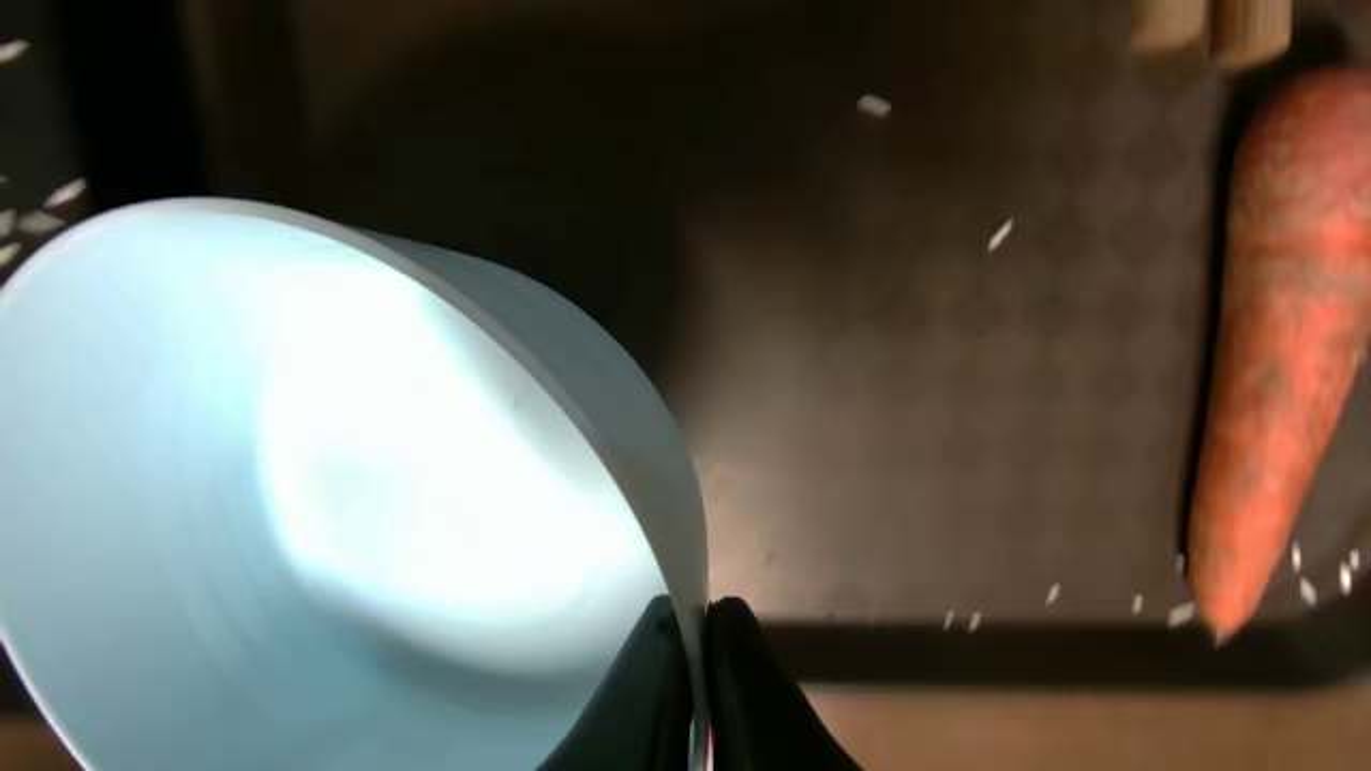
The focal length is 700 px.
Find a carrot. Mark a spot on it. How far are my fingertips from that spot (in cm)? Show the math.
Where the fingertips would meet: pixel (683, 633), depth ≈ 9.5 cm
Carrot: pixel (1264, 367), depth ≈ 14.8 cm
Ahead = object depth - fingertip depth = 14.8 - 9.5 = 5.3 cm
Right of the fingertips ≈ 12.4 cm
Down from the fingertips ≈ -3.8 cm
Distance = sqrt(ahead^2 + right^2 + down^2) = sqrt(5.3^2 + 12.4^2 + (-3.8)^2) = 14.0 cm
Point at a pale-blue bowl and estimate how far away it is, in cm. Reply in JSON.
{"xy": [322, 472], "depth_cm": 13.1}
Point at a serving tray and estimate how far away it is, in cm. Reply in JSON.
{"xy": [900, 429], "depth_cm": 17.2}
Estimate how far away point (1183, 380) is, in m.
0.17
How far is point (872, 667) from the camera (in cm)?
18.9
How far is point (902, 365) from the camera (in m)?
0.17
